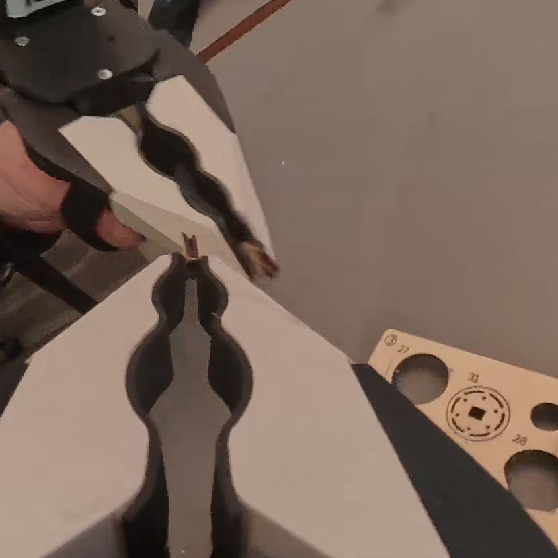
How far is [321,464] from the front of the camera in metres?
0.08

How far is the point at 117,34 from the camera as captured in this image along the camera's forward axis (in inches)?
9.88

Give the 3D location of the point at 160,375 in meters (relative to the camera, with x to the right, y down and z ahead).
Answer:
(-0.024, 0.019, 0.103)

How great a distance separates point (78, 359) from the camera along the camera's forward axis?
9.0 cm

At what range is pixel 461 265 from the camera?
0.25 metres

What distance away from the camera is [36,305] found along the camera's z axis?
5.736ft

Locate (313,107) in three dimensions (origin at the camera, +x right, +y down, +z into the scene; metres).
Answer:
(0.018, -0.109, 0.367)

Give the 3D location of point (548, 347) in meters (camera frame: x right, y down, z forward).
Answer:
(0.093, 0.026, 0.211)

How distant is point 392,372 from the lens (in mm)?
224

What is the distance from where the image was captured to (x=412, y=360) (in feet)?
0.76

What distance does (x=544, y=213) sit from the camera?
243mm

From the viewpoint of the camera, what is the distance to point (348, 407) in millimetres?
88
